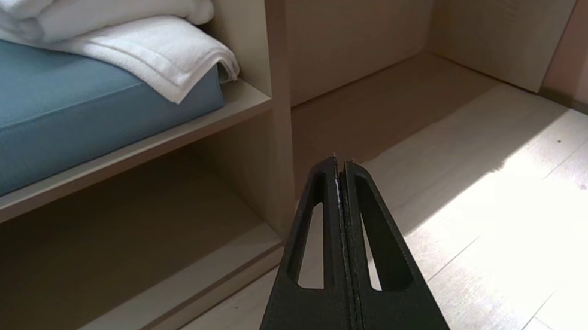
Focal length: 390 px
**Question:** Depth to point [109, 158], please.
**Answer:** About 0.532 m from the camera.

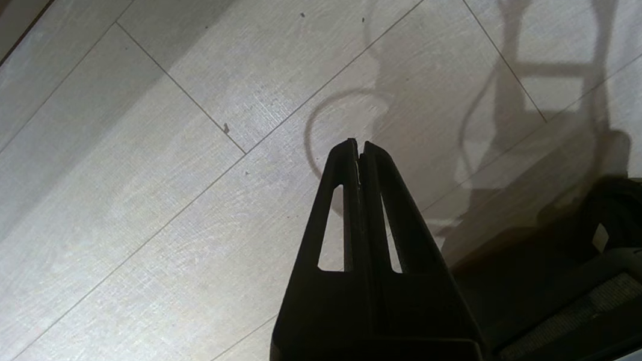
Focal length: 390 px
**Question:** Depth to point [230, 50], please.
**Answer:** About 0.416 m from the camera.

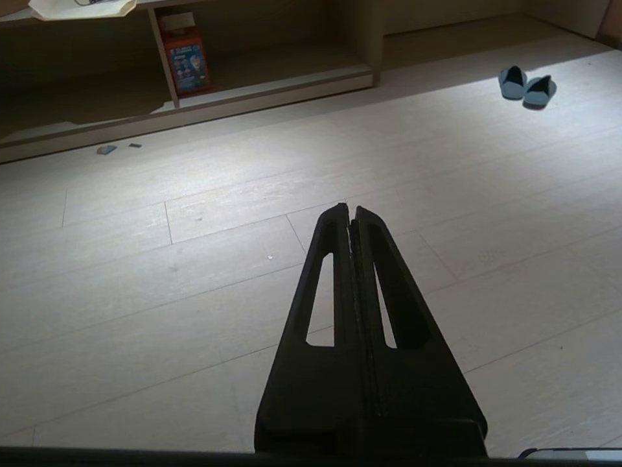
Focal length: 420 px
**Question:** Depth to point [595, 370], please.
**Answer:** About 0.792 m from the camera.

